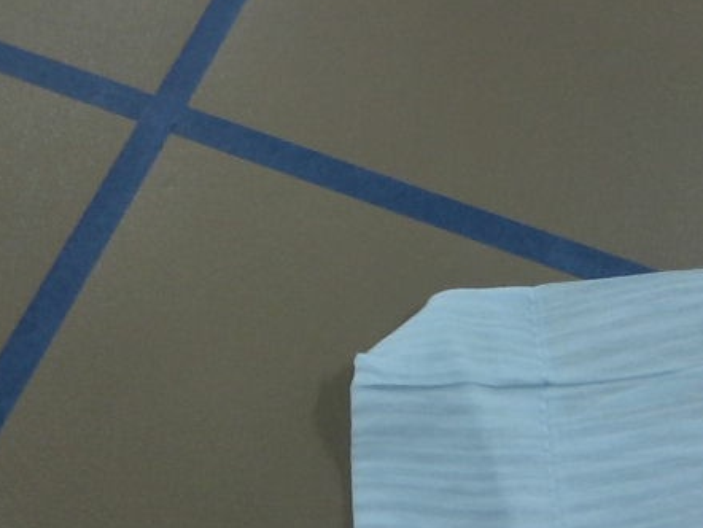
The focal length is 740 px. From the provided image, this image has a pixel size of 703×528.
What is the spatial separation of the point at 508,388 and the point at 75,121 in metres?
0.14

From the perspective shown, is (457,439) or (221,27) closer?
(457,439)

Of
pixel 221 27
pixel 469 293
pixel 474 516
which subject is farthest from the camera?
pixel 221 27

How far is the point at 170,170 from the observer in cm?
20.4

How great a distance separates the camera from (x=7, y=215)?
0.20 m

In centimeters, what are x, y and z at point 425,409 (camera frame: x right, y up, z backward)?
(1.8, -3.5, -17.6)

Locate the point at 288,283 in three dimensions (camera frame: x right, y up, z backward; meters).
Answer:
(-0.016, -0.005, -0.192)

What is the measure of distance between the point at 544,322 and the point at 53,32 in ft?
0.54

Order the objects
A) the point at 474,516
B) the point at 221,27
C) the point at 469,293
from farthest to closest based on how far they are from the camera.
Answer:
the point at 221,27
the point at 469,293
the point at 474,516

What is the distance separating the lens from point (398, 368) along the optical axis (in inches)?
7.02

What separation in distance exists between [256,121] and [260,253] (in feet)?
0.14

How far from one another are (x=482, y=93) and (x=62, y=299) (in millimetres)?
131

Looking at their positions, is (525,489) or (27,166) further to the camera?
(27,166)

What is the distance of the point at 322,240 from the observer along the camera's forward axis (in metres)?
0.20

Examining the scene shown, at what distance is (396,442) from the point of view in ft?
0.57

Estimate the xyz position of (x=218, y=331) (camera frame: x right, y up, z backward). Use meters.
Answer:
(-0.033, -0.017, -0.186)

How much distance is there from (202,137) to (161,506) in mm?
100

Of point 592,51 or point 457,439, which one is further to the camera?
point 592,51

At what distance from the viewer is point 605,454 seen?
176mm

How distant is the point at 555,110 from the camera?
219mm

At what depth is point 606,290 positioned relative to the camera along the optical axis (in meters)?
0.19

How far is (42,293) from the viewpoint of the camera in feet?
0.62

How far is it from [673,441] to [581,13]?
13.4 cm
